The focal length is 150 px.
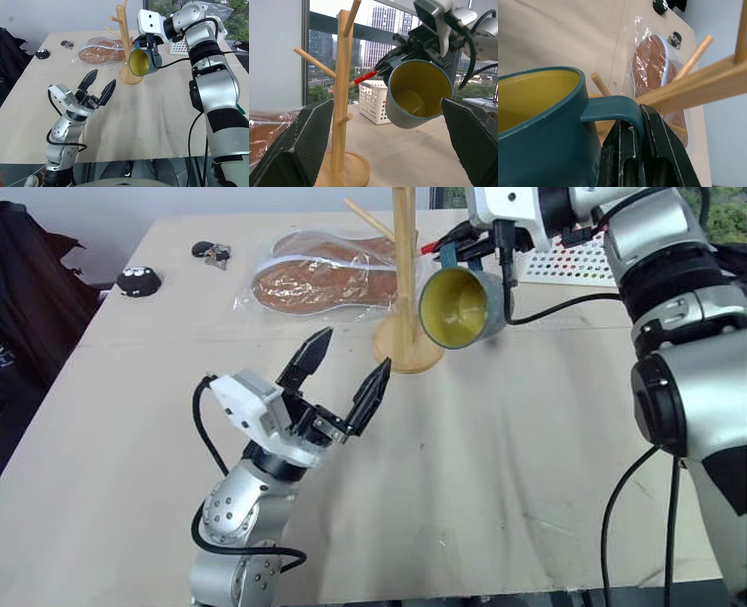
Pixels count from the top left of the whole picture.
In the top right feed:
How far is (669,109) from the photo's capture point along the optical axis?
0.15 m

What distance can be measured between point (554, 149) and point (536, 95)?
6.1cm

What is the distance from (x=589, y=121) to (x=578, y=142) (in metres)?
0.01

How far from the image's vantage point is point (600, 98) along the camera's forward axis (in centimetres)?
8.2

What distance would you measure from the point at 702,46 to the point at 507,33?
29.4 centimetres

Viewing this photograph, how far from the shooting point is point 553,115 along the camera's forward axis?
0.202 ft

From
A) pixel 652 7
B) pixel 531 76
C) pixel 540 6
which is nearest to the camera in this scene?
pixel 531 76

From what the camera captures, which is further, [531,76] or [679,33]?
[679,33]

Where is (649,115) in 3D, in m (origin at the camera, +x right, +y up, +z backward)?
(0.015, -0.011, -0.079)

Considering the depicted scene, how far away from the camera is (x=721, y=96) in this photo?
12.0 centimetres

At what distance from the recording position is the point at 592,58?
1.096 feet

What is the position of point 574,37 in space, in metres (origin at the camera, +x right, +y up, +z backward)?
(-0.098, 0.119, -0.325)

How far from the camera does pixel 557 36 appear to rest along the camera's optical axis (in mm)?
302

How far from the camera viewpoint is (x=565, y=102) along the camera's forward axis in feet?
0.21

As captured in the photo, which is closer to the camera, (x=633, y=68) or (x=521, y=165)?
(x=521, y=165)

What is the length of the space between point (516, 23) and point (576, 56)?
11.4cm

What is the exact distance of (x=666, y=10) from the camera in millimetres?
550
